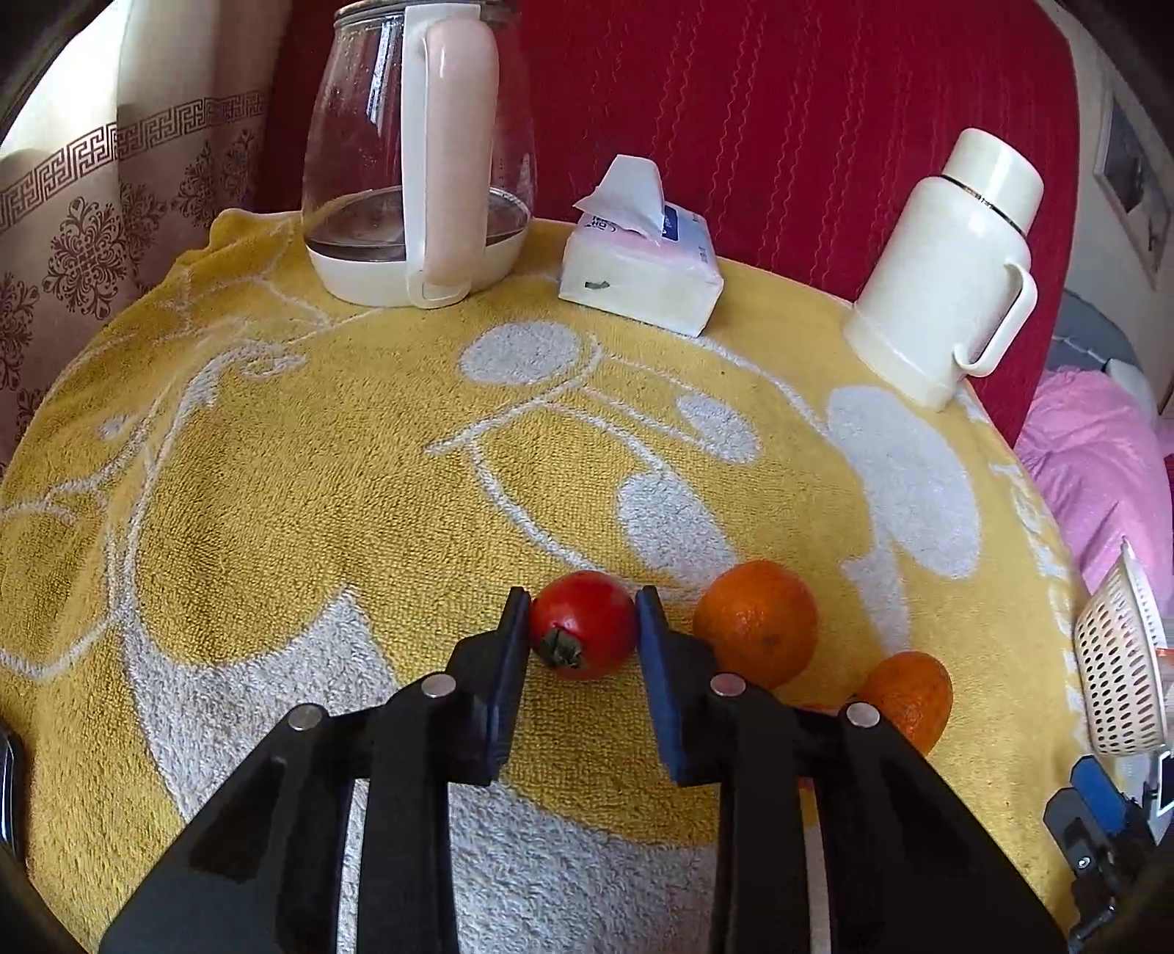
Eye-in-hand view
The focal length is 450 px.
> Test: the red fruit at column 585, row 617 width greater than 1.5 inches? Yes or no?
no
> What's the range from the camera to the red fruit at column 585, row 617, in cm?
10.5 centimetres
